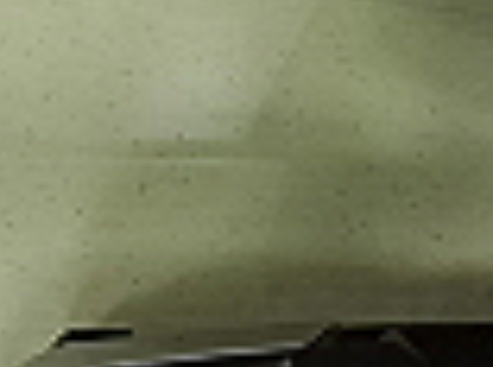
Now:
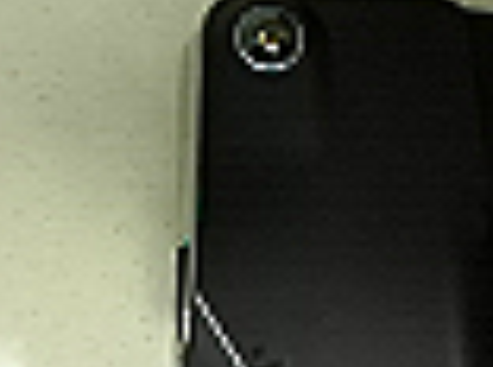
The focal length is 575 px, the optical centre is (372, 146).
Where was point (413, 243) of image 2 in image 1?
out of view
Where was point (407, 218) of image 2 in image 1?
out of view
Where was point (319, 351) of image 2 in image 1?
out of view
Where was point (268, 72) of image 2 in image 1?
out of view
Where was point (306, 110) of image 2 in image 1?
out of view
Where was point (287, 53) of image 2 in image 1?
out of view
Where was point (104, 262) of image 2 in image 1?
out of view
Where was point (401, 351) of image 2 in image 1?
out of view
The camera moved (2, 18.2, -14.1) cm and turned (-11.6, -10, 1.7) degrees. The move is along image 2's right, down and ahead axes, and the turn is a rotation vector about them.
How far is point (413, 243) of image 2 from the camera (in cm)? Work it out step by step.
In image 1: out of view, so can't triangulate
Depth ≈ 43.4 cm
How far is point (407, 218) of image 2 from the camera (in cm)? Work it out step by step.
In image 1: out of view, so can't triangulate
Depth ≈ 44.1 cm
